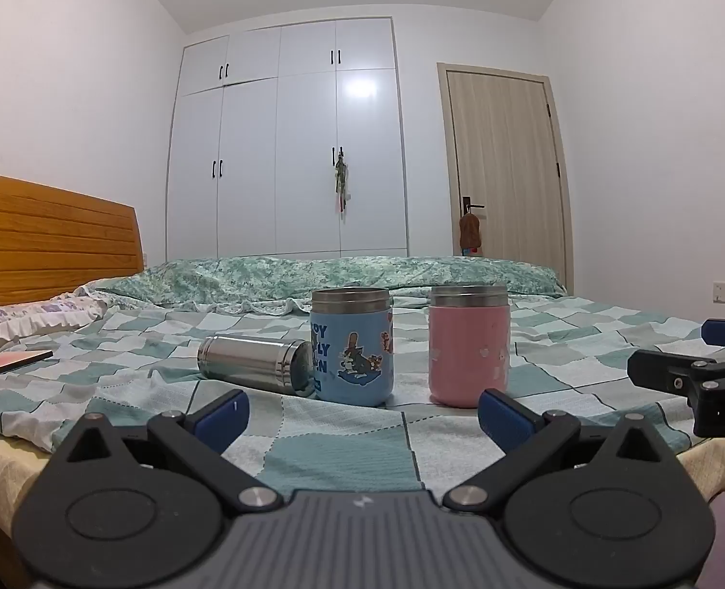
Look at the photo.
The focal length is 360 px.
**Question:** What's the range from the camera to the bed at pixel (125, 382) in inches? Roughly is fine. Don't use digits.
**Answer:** fourteen inches

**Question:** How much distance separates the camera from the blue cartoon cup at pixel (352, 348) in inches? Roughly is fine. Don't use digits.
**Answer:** thirteen inches

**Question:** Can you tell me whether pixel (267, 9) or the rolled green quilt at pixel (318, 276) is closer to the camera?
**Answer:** the rolled green quilt at pixel (318, 276)

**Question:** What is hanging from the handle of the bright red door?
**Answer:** The door is light wood-coloured rather than red, and a brown item hangs by its handle.

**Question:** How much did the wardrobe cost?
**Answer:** The photo doesn't show what the wardrobe cost, so I can't tell.

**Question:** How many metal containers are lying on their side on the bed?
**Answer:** Just one.

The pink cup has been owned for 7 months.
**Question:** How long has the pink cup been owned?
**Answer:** 7 months.

